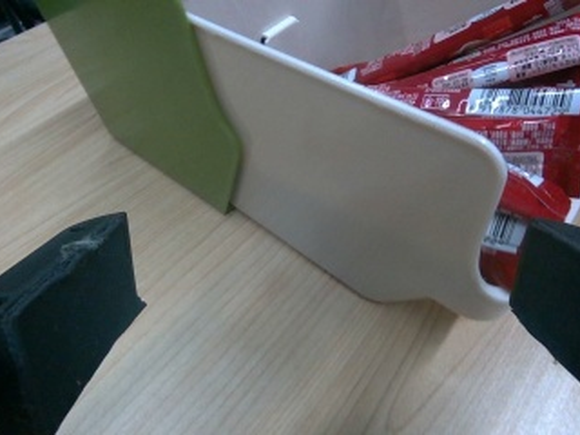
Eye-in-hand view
[request] How far off is the spot at (x=325, y=298) from whoever took this picture, in centimetres?
[reply] 19
[request] The packets @ (x=537, y=100) from the spot at (x=241, y=379), distance, in centimetres?
[reply] 16
[request] Measure the spot at (x=493, y=401) to the spot at (x=426, y=35), straight line. (in centimetres)
[reply] 19
[request] Please tell me the depth of the spot at (x=493, y=401) as seen from the camera. (in centimetres)
[reply] 15
[request] Guess how far the packets @ (x=537, y=100) is from the lens. (in centimetres)
[reply] 13
[request] Tell which is farther away: the spot at (x=241, y=379) or the spot at (x=116, y=115).
[reply] spot at (x=116, y=115)
